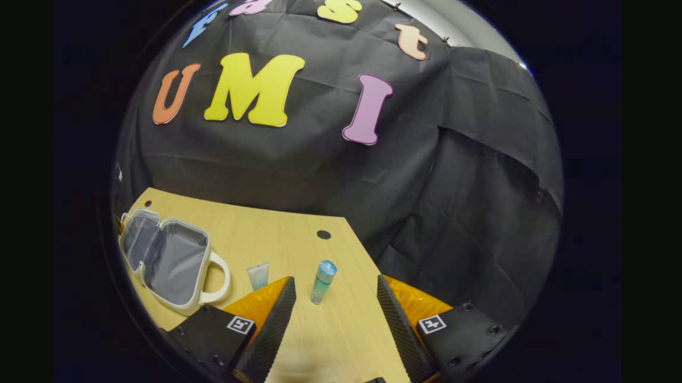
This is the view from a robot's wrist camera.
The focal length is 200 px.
how far away is the spot at (x=308, y=200) from the camera in this shot
(in cm) Just the number.
Answer:
80.6
What's the depth of the spot at (x=286, y=213) in this frame (cm)? Just the number.
Answer:
78.3
Tell me by how much the spot at (x=486, y=126) is farther from the camera than the spot at (x=233, y=231). (in cm) Just the number.
Answer:
10.0
I want to know how far the spot at (x=359, y=291) is from the spot at (x=233, y=231). (in cm) Just the number.
Answer:
45.3
Please compute the straight-line distance between the spot at (x=286, y=213) and the spot at (x=344, y=157). (in cm) Just the number.
Answer:
35.1
